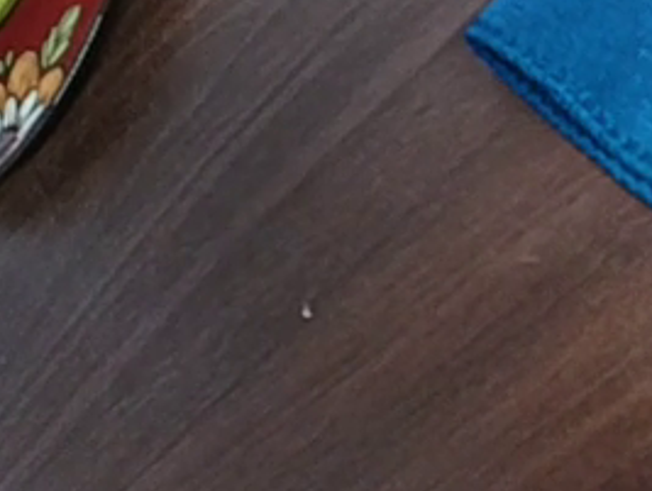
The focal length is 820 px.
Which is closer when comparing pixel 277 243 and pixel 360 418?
pixel 360 418

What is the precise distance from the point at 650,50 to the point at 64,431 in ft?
0.661

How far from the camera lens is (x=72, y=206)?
27.0 centimetres

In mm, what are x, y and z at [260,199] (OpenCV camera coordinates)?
(-18, -13, 223)

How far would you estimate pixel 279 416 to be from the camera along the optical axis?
20.4 centimetres

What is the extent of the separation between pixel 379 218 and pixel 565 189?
47 millimetres

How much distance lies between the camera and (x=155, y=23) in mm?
269

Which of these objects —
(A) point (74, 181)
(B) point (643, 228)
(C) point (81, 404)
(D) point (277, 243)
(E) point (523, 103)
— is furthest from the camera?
(A) point (74, 181)

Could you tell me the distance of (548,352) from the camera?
0.170 metres

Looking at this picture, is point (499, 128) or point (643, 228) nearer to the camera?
point (643, 228)

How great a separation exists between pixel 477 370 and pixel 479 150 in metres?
0.052

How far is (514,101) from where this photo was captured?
0.618 feet

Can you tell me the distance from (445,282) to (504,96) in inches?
1.83

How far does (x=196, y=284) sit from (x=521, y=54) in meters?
0.109

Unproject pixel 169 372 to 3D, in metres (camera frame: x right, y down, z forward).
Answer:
(-0.044, 0.035, 0.228)

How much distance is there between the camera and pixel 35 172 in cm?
28.7

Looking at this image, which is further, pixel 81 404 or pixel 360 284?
pixel 81 404

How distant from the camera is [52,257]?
0.887 feet

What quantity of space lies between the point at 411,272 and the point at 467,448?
0.143ft

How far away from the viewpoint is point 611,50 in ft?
0.563

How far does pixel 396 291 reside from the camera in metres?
0.194

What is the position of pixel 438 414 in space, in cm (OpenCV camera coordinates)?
(2.5, 3.8, 18.0)

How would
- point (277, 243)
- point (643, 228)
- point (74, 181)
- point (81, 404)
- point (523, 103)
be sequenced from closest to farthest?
point (643, 228), point (523, 103), point (277, 243), point (81, 404), point (74, 181)
